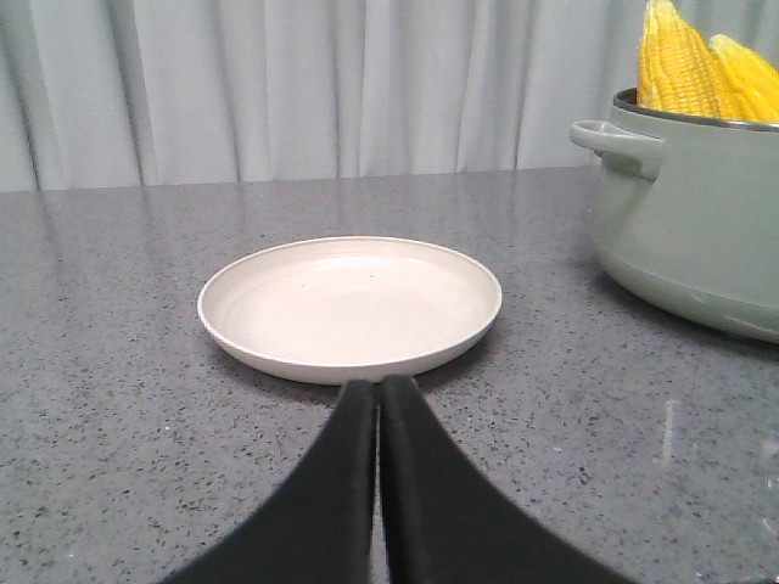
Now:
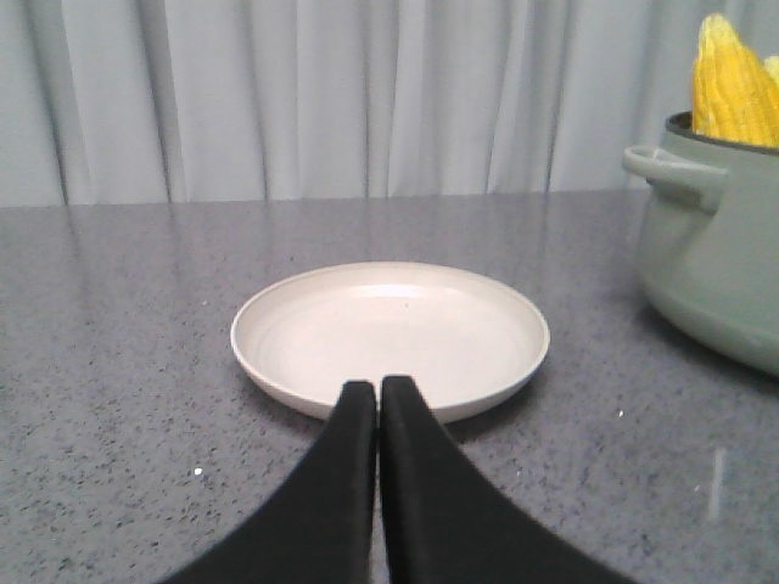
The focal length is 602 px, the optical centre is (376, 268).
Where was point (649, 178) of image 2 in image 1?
[596, 150]
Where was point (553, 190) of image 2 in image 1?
[520, 168]
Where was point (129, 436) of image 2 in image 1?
[101, 399]
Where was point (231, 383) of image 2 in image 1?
[200, 350]
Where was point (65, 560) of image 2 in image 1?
[41, 508]
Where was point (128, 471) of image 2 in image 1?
[100, 430]
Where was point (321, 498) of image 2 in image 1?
on the gripper
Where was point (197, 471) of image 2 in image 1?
[166, 428]
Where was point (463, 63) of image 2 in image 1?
[428, 44]
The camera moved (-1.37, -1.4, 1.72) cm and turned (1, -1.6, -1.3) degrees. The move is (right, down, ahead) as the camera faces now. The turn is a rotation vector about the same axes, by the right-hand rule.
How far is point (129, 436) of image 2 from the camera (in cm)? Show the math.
Match in image 1: (101, 399)
Lens distortion: small
Without the rotation = (101, 399) rotated by (-1, 1.6, 1.3) degrees = (117, 402)
Disparity in y = 402 - 436 = -34 px
Pixels from centre = 402 - 268 = 134 px
Depth = (focal length × move down - pixels from centre × move ahead) / disparity = (602 × (-1.4) - 134 × 1.72) / (-34) = (-842.8 - 230.48) / (-34) = -1073.28 / (-34) = 31.6 cm
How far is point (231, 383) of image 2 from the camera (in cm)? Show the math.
Match in image 1: (200, 350)
Lens distortion: small
Without the rotation = (200, 350) rotated by (-1, 1.6, 1.3) degrees = (216, 356)
Disparity in y = 356 - 383 = -27 px
Pixels from centre = 356 - 268 = 88 px
Depth = (focal length × move down - pixels from centre × move ahead) / disparity = (602 × (-1.4) - 88 × 1.72) / (-27) = (-842.8 - 151.36) / (-27) = -994.16 / (-27) = 36.8 cm
